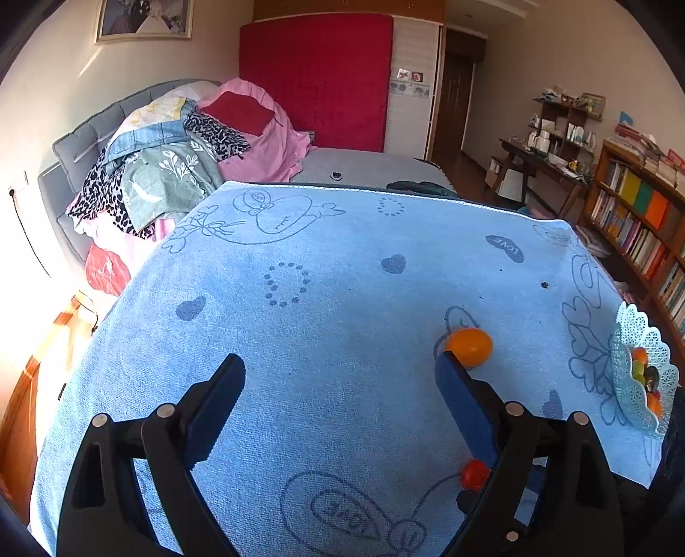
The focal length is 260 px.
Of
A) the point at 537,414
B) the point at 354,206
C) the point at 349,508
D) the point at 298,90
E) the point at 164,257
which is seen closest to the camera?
the point at 349,508

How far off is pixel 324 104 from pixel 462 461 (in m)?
3.125

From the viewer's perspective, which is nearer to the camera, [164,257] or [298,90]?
[164,257]

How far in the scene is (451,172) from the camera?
318.5 centimetres

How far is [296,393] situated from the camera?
190mm

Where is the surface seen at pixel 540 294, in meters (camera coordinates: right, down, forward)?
(0.277, 0.016, 0.286)

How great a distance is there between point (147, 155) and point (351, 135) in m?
2.430

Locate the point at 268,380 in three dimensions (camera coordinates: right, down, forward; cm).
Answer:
(-5.7, 7.8, 19.5)

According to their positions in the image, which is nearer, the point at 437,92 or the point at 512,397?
the point at 512,397

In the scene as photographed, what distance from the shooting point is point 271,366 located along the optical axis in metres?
0.205

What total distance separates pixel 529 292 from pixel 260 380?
13.37 inches

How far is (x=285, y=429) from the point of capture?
0.546 ft

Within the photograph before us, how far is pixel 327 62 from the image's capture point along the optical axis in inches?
84.02

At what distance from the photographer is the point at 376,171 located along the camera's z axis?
1636mm

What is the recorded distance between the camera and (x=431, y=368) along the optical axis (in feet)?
0.702

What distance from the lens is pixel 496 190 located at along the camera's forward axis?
2.344m

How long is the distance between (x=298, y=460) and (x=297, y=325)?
0.121m

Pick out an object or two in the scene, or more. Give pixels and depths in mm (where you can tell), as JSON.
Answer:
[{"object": "orange fruit", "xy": [470, 346], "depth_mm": 200}, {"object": "blue towel", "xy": [334, 300], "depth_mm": 265}, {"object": "bookshelf", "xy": [642, 223]}, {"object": "red tomato", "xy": [472, 474], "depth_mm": 128}, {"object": "white lace basket", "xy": [633, 373]}]
